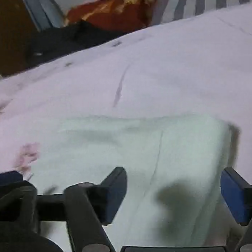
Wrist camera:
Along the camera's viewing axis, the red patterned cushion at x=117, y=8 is 1.126 meters out.
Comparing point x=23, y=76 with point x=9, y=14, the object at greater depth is point x=9, y=14.
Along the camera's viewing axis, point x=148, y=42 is 0.383 meters out.
